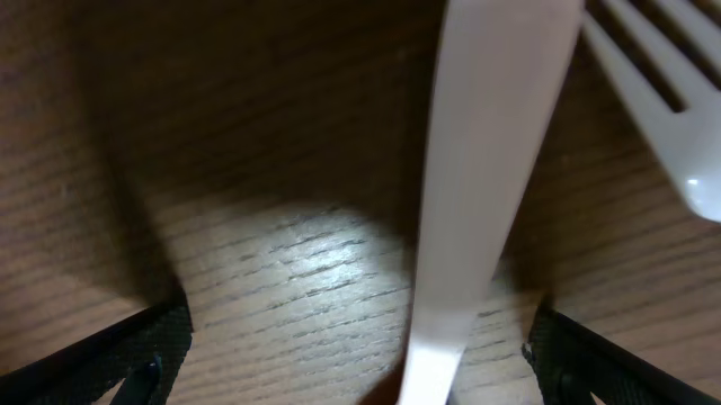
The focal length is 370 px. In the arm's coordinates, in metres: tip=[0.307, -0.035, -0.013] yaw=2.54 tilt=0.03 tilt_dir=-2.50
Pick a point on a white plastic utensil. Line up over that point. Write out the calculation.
White plastic utensil: at (682, 133)
Going straight down, the gripper lands at: (356, 329)
Offset right in the picture ~ 0.063 m
Offset up in the picture ~ 0.054 m
Picture right, in the arm's axes = (cos(yaw), sin(yaw)) = (cos(2.54), sin(2.54)) = (-0.824, 0.566)
Picture up, in the arm's axes = (-sin(yaw), cos(yaw)) = (-0.566, -0.824)
Move = offset right * picture right + offset up * picture up = 0.063 * (-0.824, 0.566) + 0.054 * (-0.566, -0.824) = (-0.082, -0.009) m
New position = tip + move = (0.307, -0.035) + (-0.082, -0.009) = (0.225, -0.044) m
Distance to move = sqrt((-0.082)**2 + (-0.009)**2) = 0.082 m
Lined up before moving (within 0.02 m)? 0.082 >= 0.02, so no
